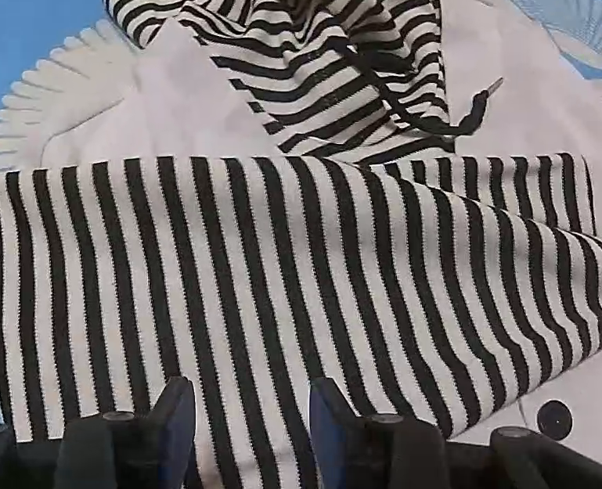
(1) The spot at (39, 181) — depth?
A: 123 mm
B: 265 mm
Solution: B: 265 mm
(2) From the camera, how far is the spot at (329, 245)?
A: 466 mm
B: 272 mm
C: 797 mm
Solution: B: 272 mm
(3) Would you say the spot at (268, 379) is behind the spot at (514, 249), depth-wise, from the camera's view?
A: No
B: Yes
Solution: A: No
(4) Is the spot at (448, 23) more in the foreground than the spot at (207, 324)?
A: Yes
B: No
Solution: B: No
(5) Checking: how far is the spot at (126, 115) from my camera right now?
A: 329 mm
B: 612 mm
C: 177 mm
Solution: A: 329 mm
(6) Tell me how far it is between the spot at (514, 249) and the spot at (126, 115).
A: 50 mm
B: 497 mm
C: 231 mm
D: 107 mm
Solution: C: 231 mm
